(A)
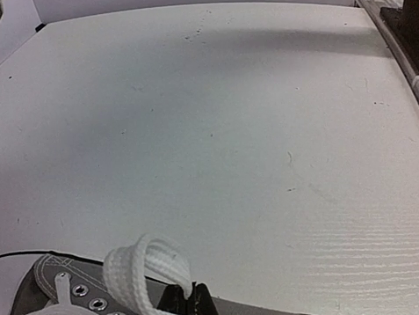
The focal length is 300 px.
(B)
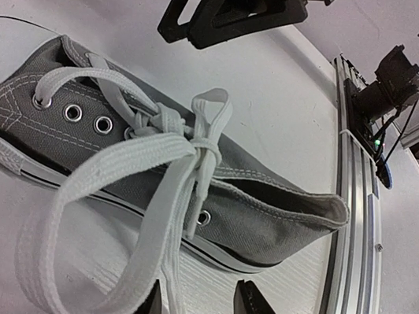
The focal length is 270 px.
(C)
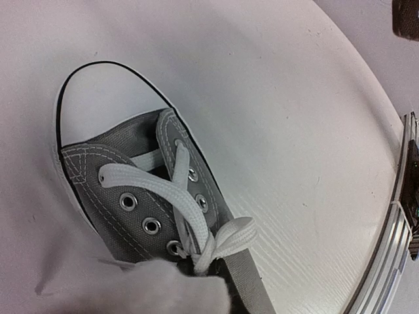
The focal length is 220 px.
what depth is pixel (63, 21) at 16.3 cm.
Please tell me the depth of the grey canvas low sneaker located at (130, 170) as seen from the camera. 9.4 cm.
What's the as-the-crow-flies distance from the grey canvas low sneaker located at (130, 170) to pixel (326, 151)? 21.8 cm.
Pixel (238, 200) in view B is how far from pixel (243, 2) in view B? 12.5 cm.
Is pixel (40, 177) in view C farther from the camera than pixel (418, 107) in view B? No.
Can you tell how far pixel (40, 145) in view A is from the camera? 29.7 cm.
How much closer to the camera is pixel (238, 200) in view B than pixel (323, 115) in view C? 10.8 cm.
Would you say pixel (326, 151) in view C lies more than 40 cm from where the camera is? No.
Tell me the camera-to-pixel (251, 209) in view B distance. 14.1 cm.
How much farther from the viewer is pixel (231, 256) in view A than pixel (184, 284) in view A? 10.4 cm.
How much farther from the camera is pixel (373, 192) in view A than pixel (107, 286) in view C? 9.3 cm.
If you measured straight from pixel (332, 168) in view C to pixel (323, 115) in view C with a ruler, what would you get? 6.8 cm.
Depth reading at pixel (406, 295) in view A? 15.5 cm.
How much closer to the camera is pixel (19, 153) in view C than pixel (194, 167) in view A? 13.0 cm.
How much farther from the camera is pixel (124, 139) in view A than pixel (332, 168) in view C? 6.0 cm.
